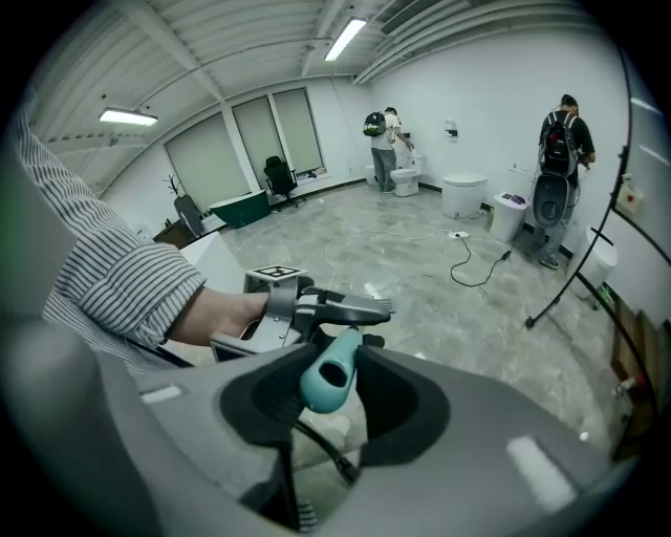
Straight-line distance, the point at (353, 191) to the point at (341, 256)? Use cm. Estimated: 242.4 centimetres.
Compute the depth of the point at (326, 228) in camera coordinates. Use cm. Around 211.4 centimetres.
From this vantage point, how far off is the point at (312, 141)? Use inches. Somewhere near 126.8 inches.
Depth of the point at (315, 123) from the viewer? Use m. That's 2.950 metres.
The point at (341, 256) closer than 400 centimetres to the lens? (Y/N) Y
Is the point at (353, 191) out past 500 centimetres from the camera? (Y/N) N
